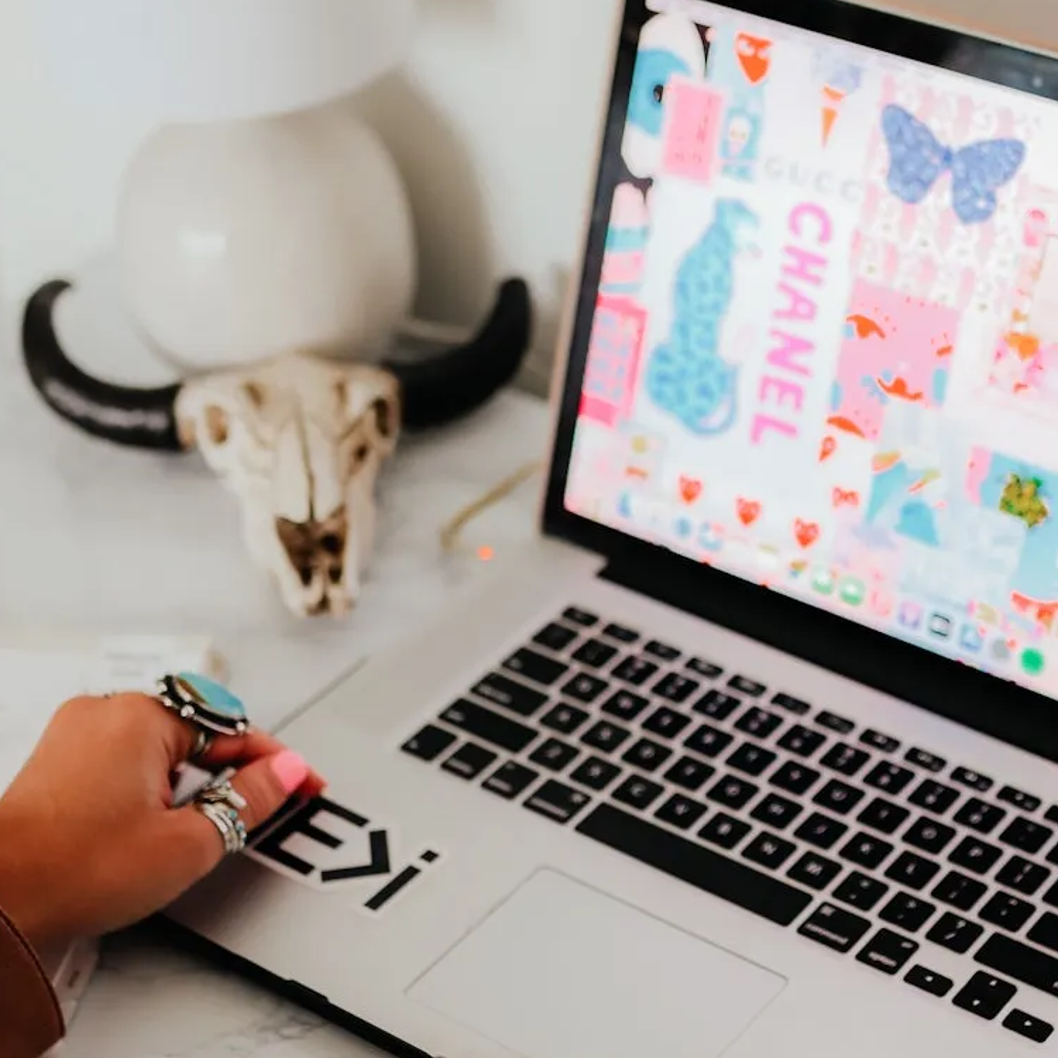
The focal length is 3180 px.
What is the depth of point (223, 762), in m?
1.07
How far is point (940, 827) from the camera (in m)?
1.08
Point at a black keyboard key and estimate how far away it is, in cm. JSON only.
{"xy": [694, 865], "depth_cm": 106.3}
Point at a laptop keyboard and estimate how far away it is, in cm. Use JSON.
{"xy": [807, 818], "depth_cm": 108.2}
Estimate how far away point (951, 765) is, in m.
1.10
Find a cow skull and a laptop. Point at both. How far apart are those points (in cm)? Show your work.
Cow skull: at (288, 433), depth ≈ 119.1 cm
Laptop: at (896, 634), depth ≈ 113.4 cm
Gap in the image plane ≈ 23.8 cm
Depth gap = 119.1 − 113.4 = 5.7 cm
Straight-line distance = √(gap in the image plane² + depth gap²) = √(23.8² + 5.7²) = 24.5 cm
